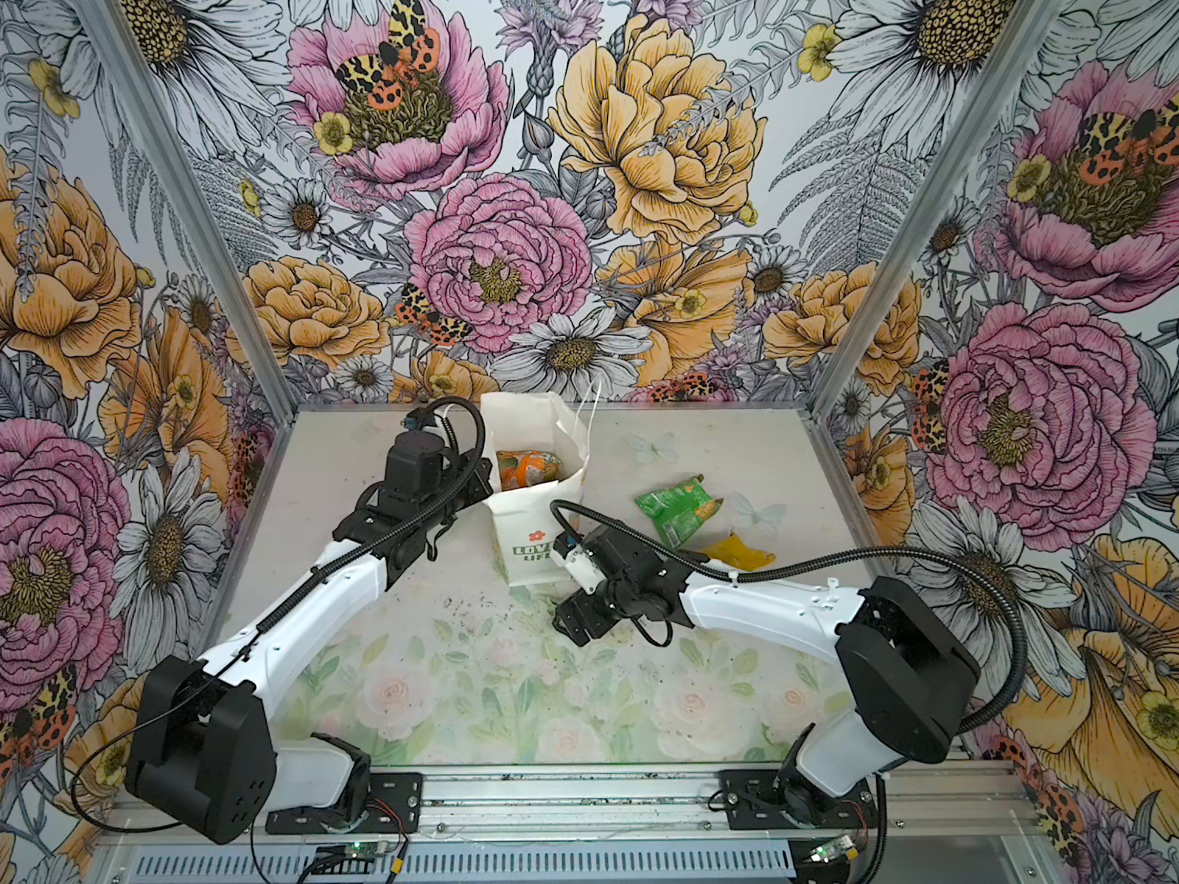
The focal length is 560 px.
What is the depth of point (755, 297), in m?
1.072
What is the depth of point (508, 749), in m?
0.803
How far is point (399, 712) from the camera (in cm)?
84.0
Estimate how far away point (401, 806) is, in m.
0.749
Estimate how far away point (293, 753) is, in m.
0.554
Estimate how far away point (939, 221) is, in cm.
91.5
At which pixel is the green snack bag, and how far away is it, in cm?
(682, 511), 100.4 cm
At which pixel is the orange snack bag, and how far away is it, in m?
(516, 469), 0.962 m
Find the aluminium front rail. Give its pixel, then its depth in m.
(462, 804), 0.769 m
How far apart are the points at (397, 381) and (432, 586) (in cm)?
48.6
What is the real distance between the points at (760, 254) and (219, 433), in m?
1.032
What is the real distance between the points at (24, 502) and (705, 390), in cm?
116.2
